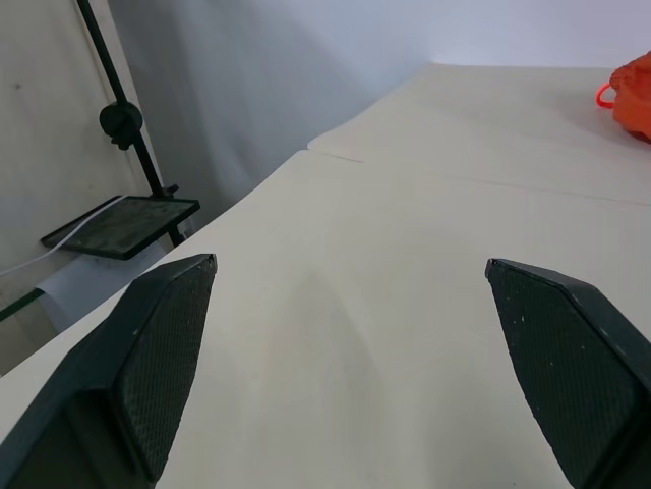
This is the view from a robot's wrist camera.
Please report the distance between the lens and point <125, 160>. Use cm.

79.7 centimeters

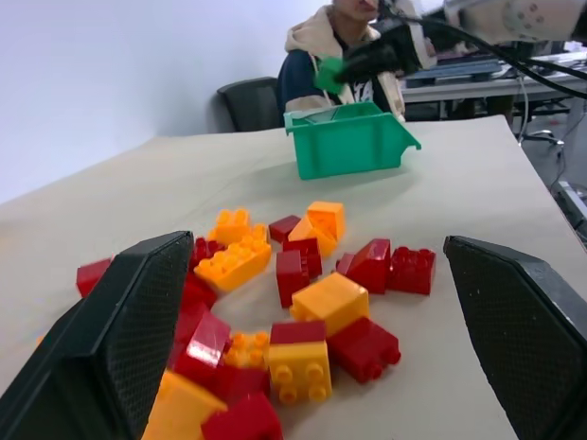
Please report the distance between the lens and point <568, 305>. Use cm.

6.4 centimeters

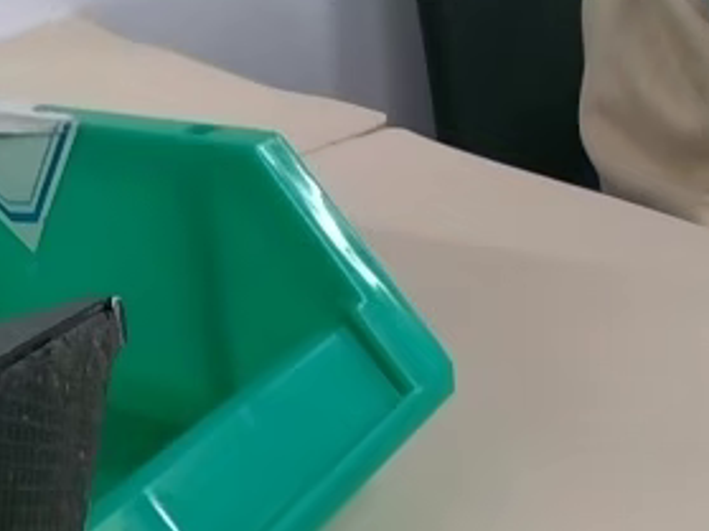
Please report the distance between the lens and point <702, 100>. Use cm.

54.6 centimeters

